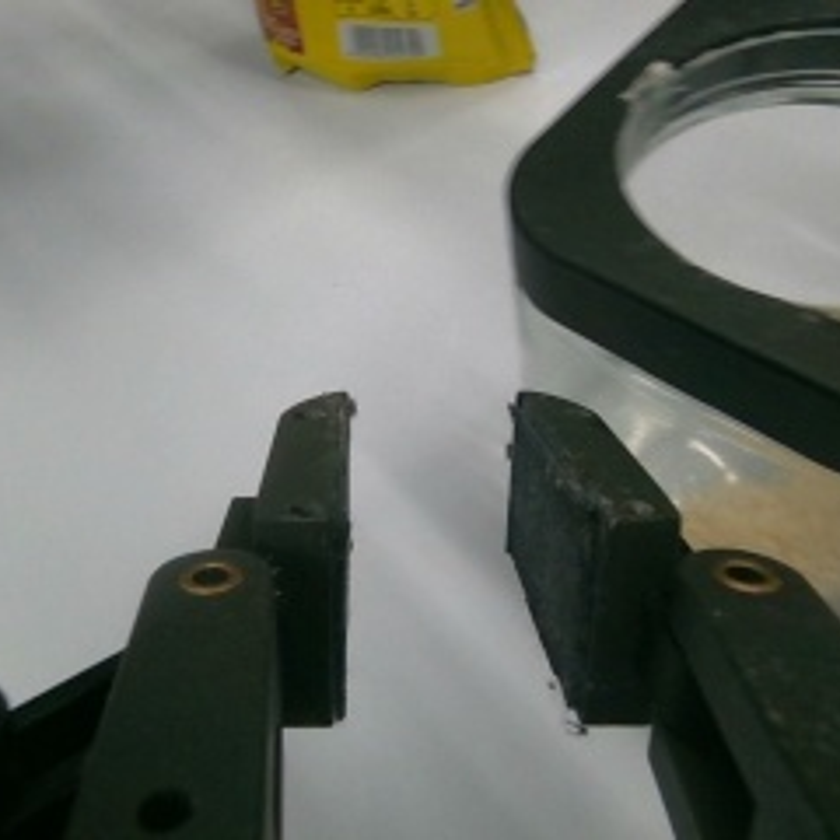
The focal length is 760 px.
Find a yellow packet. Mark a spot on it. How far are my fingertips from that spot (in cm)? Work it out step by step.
Where the fingertips would meet: pixel (433, 463), depth: about 11.2 cm
Yellow packet: pixel (365, 43), depth: about 24.6 cm
Ahead = object depth - fingertip depth = 24.6 - 11.2 = 13.4 cm
Right of the fingertips: about -1.1 cm
Down from the fingertips: about -12.8 cm
Total distance = sqrt(ahead^2 + right^2 + down^2) = sqrt(13.4^2 + (-1.1)^2 + (-12.8)^2) = 18.6 cm
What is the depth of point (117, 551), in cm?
19.0
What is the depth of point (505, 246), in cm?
21.4
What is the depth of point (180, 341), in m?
0.223
